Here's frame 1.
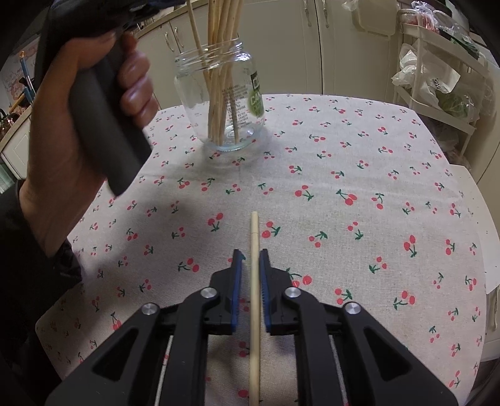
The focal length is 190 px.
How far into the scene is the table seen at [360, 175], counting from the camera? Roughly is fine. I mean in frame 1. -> 6 inches.
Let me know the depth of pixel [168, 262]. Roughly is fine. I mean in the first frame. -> 6 inches.
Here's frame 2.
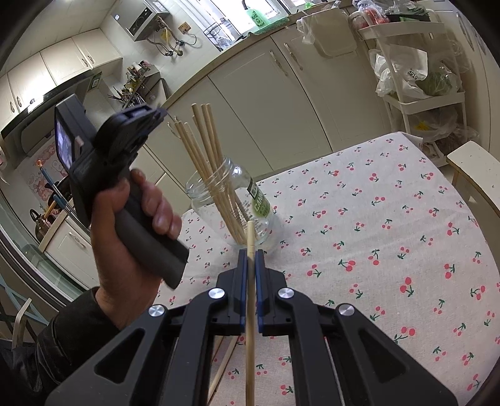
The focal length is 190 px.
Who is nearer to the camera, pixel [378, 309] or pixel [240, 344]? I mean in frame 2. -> Pixel [378, 309].
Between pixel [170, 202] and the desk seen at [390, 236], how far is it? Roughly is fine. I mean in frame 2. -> 56 inches.
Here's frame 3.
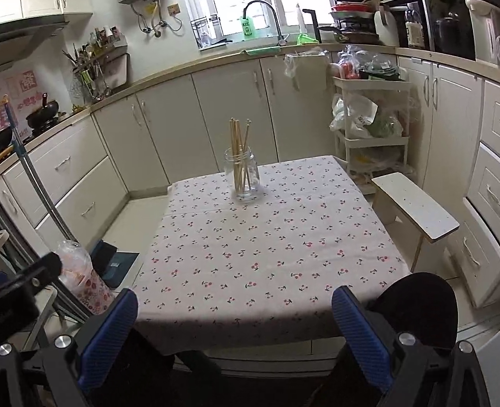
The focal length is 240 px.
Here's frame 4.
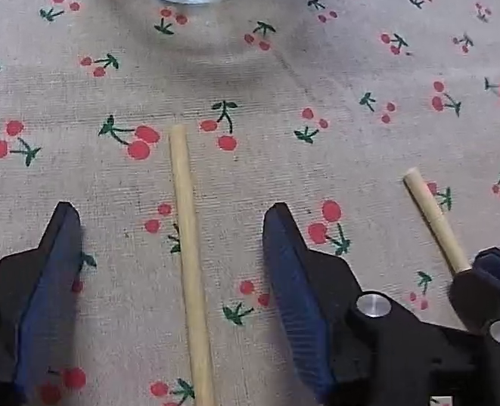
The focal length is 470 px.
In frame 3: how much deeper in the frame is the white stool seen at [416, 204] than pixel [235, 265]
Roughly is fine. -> 11 inches.
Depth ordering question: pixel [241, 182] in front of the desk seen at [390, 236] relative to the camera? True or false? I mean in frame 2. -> False.
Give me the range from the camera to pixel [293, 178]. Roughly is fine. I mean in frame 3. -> 26 inches.
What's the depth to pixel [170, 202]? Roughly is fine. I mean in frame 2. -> 54 inches.
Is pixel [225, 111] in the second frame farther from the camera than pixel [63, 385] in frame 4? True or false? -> True.
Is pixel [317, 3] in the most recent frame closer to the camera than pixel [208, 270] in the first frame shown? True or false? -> False.
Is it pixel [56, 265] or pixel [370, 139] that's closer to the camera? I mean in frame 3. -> Pixel [56, 265].
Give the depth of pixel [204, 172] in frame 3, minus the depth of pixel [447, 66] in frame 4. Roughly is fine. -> 53 inches.
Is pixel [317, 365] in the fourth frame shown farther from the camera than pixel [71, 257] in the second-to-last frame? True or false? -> False.
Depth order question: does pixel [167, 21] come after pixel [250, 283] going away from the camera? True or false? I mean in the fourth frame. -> True.
